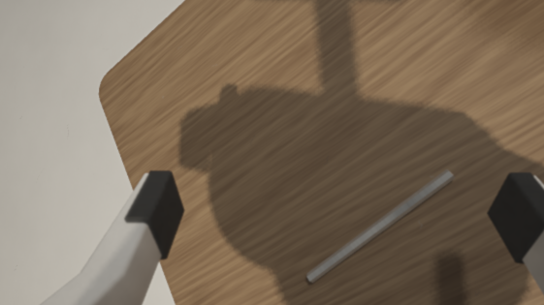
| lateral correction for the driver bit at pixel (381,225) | right |
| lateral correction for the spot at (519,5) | right |
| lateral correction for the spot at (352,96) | right |
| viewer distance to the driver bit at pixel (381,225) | 13 centimetres |
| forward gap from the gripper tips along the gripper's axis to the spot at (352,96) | 7 centimetres |
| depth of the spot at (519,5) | 13 centimetres |
